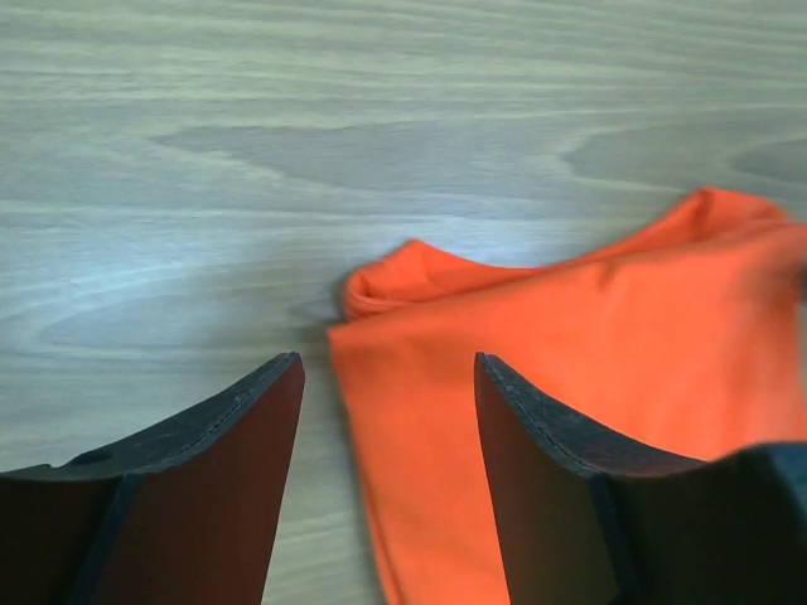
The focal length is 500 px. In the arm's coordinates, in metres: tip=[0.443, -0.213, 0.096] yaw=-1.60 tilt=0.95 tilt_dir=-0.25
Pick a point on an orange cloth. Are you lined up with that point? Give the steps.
Orange cloth: at (662, 333)
Spot straight below the gripper: (353, 352)
Gap right in the image ≈ 0.153 m
Gap up in the image ≈ 0.006 m
Image right, in the arm's axes = (cos(yaw), sin(yaw)) = (cos(-1.60), sin(-1.60)) = (-0.029, -1.000)
Image up, in the arm's axes = (-sin(yaw), cos(yaw)) = (1.000, -0.029)
Move = gap right * image right + gap up * image up = 0.153 * (-0.029, -1.000) + 0.006 * (1.000, -0.029) = (0.002, -0.153) m
Target = tip + move = (0.443, -0.213) + (0.002, -0.153) = (0.445, -0.366) m
Length of the move = sqrt(0.002^2 + (-0.153)^2) = 0.153 m
Lined up (within 0.02 m)? 0.153 >= 0.02, so no
